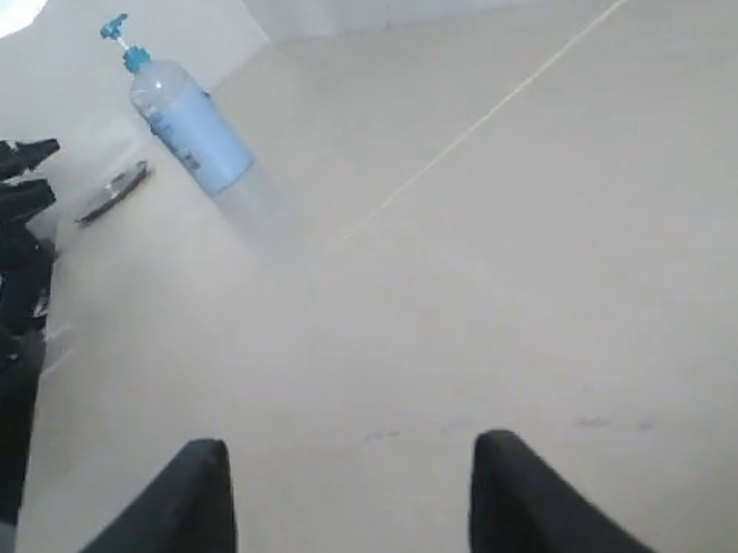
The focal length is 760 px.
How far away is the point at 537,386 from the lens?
39.0 centimetres

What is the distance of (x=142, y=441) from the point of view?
60.0 cm

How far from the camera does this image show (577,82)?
63.9cm

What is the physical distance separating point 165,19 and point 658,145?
1.59 metres

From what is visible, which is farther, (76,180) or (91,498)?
(76,180)

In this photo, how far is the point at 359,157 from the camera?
0.82 meters

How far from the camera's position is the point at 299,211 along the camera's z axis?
0.80m

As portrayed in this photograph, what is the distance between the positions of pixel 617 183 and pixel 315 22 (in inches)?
45.06

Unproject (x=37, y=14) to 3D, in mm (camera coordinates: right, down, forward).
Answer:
(-751, -594, 1707)

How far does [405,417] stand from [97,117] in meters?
1.60

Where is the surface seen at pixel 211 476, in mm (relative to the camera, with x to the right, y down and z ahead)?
(-21, 27, 101)

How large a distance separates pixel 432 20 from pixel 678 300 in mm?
791

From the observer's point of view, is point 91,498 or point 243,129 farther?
point 243,129

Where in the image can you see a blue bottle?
(191, 131)

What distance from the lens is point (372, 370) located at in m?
0.49

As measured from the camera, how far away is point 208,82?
1.90 m

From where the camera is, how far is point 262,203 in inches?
35.49

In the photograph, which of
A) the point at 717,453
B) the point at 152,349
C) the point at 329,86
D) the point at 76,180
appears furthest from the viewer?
the point at 76,180
